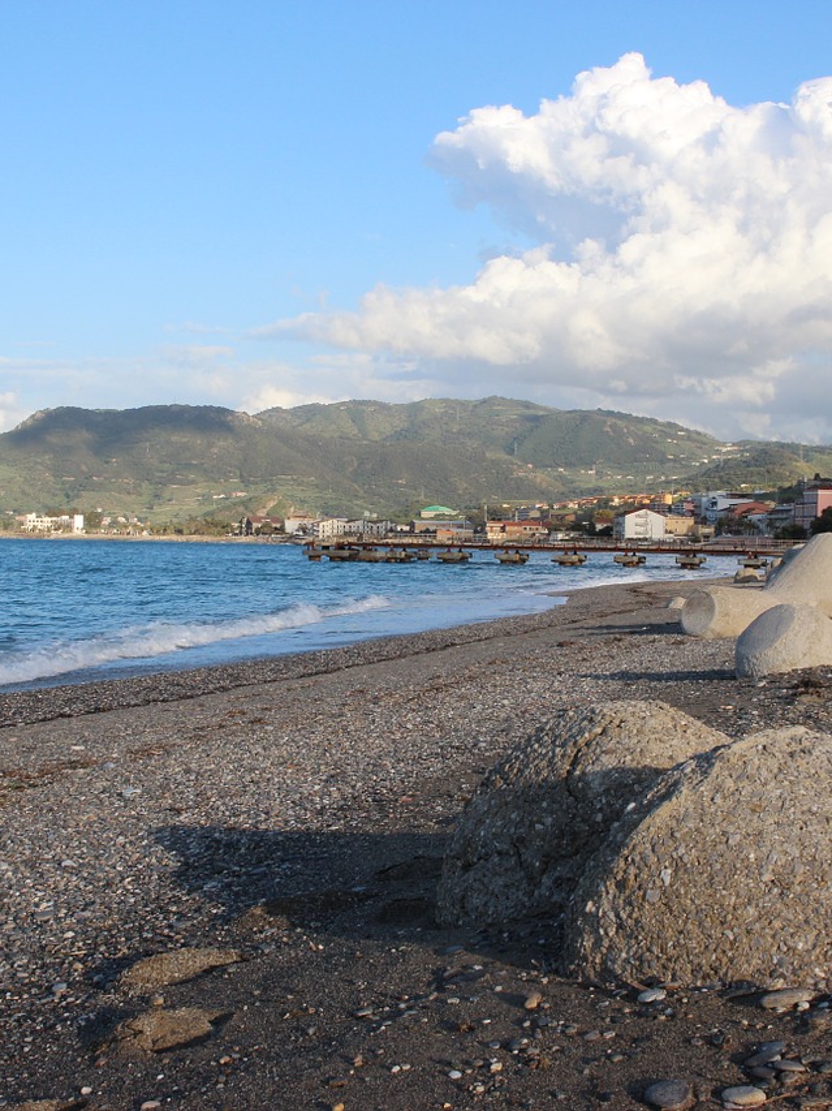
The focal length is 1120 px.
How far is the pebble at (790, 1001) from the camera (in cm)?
437.5
